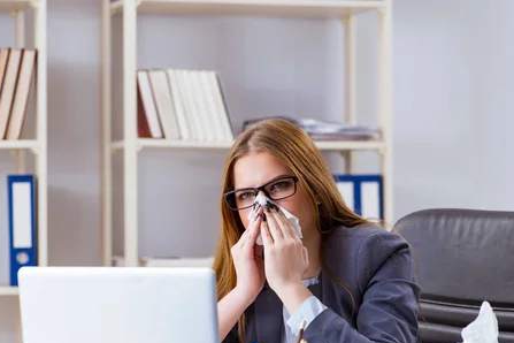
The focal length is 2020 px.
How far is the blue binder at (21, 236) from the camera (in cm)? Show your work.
Opposite edges: (14, 175), (17, 285)
Real size ≈ 24.3 cm
Size in pixels = sqrt((17 - 14)^2 + (285 - 175)^2) = 110 px
Depth = focal length * real size / size in pixels = 2020 * 24.3 / 110 = 446.2 cm
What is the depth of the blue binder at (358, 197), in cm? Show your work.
Opposite edges: (334, 179), (383, 179)
Real size ≈ 11.2 cm
Size in pixels = 383 - 334 = 49 px
Depth = focal length * real size / size in pixels = 2020 * 11.2 / 49 = 461.7 cm
